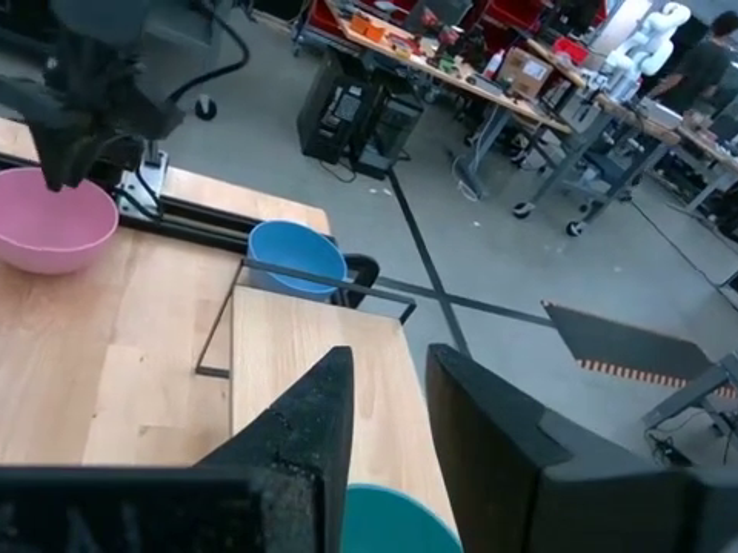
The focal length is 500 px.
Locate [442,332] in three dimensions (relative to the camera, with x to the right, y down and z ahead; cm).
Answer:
(33.6, 26.2, 233.1)

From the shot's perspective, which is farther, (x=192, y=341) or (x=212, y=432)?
(x=192, y=341)

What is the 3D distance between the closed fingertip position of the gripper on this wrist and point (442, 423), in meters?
0.021

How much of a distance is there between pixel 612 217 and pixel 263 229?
4.751m

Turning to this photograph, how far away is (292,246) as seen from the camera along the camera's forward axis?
759mm

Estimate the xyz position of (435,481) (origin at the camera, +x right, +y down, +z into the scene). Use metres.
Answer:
(0.058, 0.179, 0.434)

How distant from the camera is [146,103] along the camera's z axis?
0.426 meters

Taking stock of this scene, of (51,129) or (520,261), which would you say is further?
(520,261)

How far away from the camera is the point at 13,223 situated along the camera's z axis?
0.570 m

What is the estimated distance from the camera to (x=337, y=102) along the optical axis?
288.0cm

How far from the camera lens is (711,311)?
4.145 meters

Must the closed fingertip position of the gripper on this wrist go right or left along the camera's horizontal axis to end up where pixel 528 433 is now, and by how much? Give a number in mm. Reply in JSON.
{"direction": "right", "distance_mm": 17}

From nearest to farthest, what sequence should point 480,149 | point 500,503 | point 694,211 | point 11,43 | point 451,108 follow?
1. point 500,503
2. point 11,43
3. point 480,149
4. point 451,108
5. point 694,211

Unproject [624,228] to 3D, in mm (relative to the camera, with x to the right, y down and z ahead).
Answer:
(2360, -446, 4714)

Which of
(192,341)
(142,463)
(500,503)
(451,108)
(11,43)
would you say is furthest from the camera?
(451,108)

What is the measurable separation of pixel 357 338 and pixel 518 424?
45.3 centimetres

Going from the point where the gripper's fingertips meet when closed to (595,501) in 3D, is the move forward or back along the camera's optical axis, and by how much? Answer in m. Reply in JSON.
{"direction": "back", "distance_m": 0.061}

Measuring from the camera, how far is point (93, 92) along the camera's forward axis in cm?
41.1

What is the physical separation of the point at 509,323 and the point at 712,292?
292.1cm

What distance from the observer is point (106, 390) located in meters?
0.503

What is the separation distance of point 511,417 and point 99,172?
2.279 ft

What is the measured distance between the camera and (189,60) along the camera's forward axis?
3174 mm

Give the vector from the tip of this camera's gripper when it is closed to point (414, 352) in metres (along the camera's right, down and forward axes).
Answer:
(0.187, 0.307, 2.026)

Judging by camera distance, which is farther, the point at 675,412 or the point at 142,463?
the point at 675,412

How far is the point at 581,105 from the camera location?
3.466 metres

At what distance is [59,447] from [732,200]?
6464mm

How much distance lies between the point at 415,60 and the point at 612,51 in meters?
1.396
